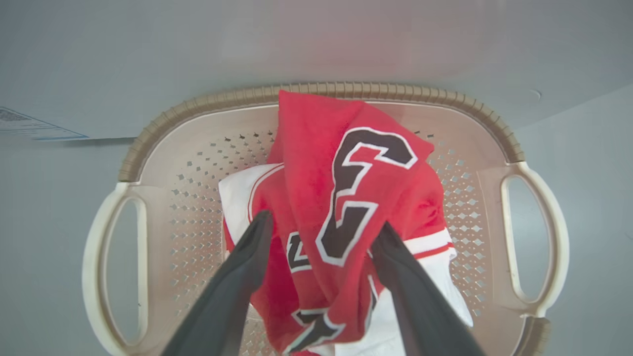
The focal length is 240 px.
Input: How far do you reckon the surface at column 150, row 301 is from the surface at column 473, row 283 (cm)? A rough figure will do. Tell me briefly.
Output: Roughly 24 cm in a straight line.
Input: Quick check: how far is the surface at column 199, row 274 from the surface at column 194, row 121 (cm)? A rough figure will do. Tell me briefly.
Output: I'd say 14 cm.
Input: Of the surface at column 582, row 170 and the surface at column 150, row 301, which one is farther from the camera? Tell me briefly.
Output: The surface at column 582, row 170 is farther.
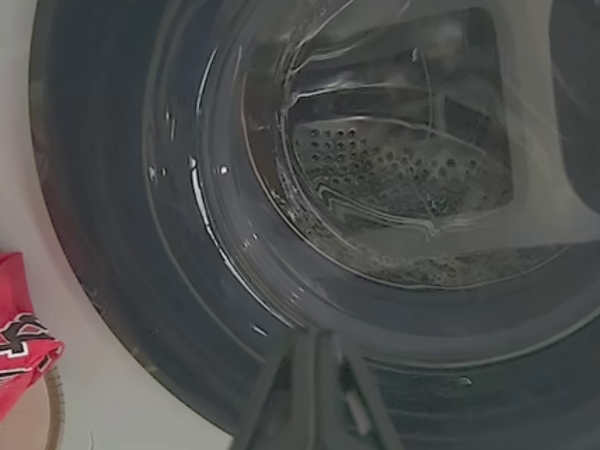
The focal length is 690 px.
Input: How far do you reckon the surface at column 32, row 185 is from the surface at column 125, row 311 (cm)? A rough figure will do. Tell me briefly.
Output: Roughly 9 cm in a straight line.
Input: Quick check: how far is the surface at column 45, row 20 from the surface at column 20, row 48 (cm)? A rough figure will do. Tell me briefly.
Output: I'd say 3 cm.
